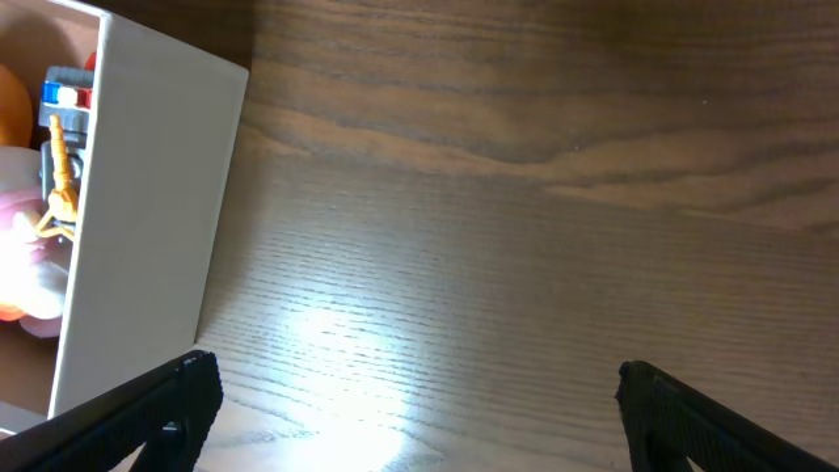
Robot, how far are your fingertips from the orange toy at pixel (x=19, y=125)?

294 millimetres

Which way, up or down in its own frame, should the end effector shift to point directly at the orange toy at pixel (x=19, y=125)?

up

